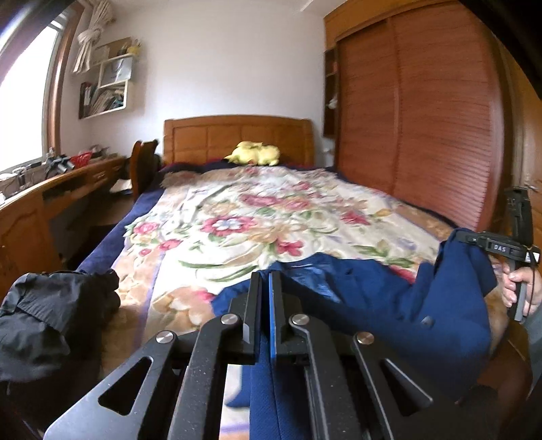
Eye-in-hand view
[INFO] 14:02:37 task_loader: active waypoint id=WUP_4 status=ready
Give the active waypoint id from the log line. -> WUP_4
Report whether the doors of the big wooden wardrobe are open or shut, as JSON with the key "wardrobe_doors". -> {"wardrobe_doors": "shut"}
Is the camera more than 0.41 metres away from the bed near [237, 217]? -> yes
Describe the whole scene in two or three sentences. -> This is a bedroom with a large bed covered by a floral spread, a wooden headboard and a tall wooden wardrobe on the right. A dark blue garment is stretched across the near part of the bed, with black gripper parts in the foreground and a hand at the right edge. On the left there is a window, a wooden desk with items on it, and a black bag or cloth-covered item.
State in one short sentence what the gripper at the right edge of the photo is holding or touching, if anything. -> It is holding a piece of dark blue fabric.
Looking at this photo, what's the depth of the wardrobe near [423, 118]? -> 0.76 metres
